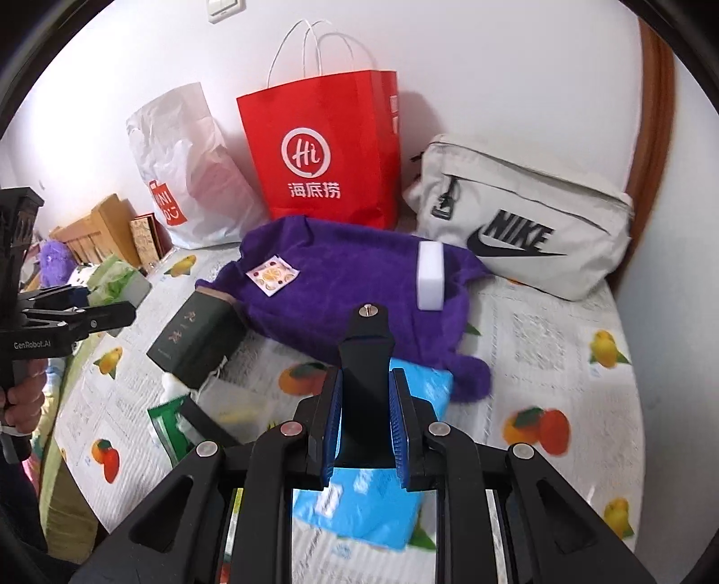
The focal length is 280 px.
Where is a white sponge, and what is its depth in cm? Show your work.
Location: (430, 274)
Edge pixels: (416, 276), (444, 276)
Apparent span = 444 - 416 = 28 px
Real span: about 3.2 cm
Distance from the camera = focal length * real span / apparent span = 280 * 3.2 / 28 = 32.0 cm
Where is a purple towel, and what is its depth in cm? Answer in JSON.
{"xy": [351, 297], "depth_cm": 36.7}
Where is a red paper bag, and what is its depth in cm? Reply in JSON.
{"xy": [324, 148], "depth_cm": 35.1}
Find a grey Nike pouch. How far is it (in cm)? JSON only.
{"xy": [530, 216], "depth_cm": 30.3}
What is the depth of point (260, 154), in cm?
39.0
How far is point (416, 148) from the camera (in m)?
0.43
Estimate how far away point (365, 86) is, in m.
0.27
